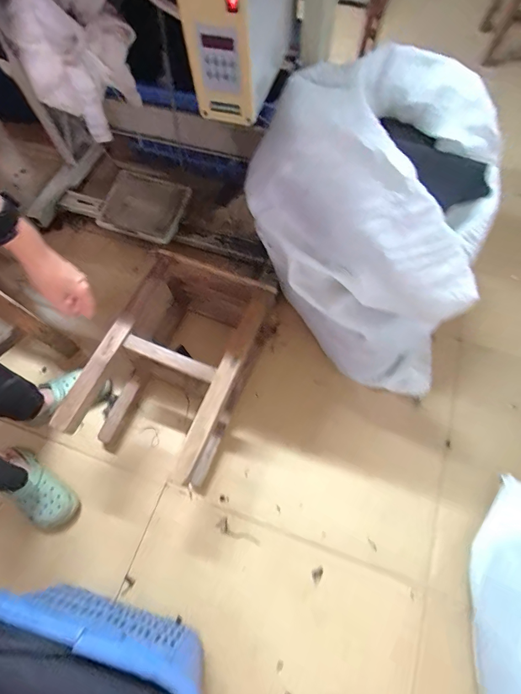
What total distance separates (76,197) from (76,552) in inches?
39.16

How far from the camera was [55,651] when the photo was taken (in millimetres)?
443

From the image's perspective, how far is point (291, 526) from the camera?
2.411 feet

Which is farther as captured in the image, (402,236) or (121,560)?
(121,560)

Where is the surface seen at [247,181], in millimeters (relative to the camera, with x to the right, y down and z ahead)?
(-26, -335, 684)

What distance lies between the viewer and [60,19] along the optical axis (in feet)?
1.53

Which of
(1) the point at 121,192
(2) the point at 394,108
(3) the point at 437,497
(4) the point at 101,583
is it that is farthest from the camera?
(1) the point at 121,192

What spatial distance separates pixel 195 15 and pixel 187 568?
928 millimetres

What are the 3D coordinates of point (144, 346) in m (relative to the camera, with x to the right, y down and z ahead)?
(-0.235, -0.001, 0.682)

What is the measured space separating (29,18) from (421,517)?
112.2cm

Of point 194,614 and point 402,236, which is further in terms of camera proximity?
point 194,614

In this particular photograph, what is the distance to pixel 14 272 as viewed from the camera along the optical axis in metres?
0.96

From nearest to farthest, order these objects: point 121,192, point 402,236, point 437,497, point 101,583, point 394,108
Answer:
point 402,236 < point 394,108 < point 101,583 < point 437,497 < point 121,192

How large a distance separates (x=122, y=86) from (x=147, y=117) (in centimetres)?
40.4

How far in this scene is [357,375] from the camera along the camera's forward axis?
853 mm

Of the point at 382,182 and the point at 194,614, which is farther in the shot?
the point at 194,614

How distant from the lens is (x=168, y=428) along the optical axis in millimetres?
816

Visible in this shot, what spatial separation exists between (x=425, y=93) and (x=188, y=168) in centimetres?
77.7

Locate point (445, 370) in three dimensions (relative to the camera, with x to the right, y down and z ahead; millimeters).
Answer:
(524, 68, 956)

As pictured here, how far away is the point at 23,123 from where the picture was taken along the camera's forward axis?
133.0 cm

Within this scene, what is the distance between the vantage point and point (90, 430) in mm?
810

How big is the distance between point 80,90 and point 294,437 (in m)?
0.85

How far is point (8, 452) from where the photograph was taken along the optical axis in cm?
76.0
